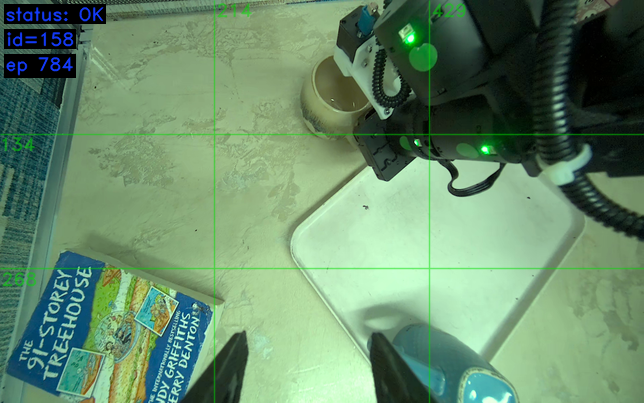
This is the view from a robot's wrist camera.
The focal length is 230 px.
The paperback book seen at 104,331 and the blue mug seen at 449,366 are 358 millimeters apart.
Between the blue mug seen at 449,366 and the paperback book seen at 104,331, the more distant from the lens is the paperback book.
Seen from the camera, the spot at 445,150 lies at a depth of 172 millimeters.
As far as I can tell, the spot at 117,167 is 345 millimeters from the camera.
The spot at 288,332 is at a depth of 284 millimeters.
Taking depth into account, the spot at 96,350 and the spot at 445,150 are 398 millimeters apart.
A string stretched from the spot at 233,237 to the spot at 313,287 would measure 127 millimeters.
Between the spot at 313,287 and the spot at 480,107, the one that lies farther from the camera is the spot at 313,287.
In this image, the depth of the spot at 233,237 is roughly 317 millimeters.
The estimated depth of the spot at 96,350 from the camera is 248 millimeters.
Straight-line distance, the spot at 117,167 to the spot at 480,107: 448 millimeters.
